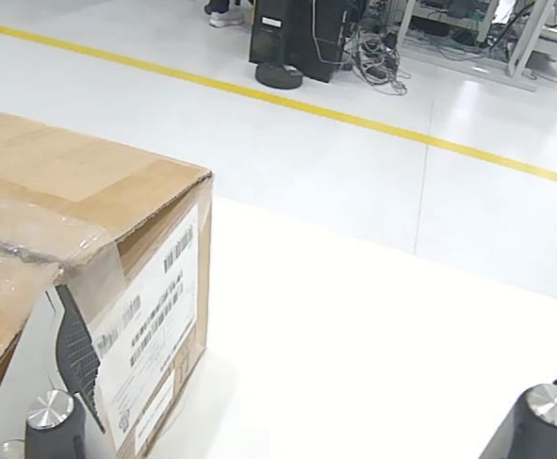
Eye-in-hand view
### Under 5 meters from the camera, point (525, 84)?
Yes

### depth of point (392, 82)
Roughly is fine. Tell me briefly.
Measured from the camera, point (392, 82) is 2.52 meters away.

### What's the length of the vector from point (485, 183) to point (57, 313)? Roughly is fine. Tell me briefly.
A straight line from point (485, 183) to point (57, 313) would be 1.95 meters long.

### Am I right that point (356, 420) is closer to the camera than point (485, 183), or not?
Yes

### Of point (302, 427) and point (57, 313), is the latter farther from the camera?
No

